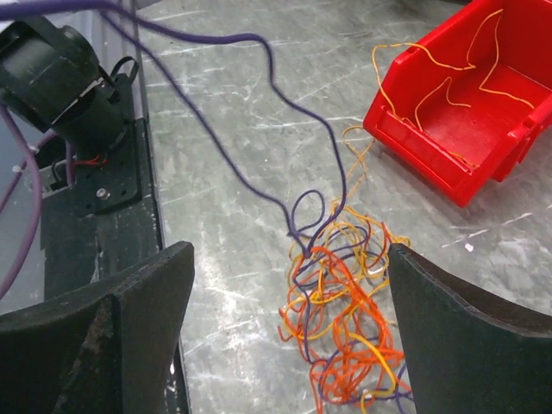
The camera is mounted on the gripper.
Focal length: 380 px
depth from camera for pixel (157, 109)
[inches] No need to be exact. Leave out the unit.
18

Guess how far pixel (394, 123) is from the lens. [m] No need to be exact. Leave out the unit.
0.32

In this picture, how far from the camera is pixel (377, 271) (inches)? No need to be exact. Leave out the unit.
12

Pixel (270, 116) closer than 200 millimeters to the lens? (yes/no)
no

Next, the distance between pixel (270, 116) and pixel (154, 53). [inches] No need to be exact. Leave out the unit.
9

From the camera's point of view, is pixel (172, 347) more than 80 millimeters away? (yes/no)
yes

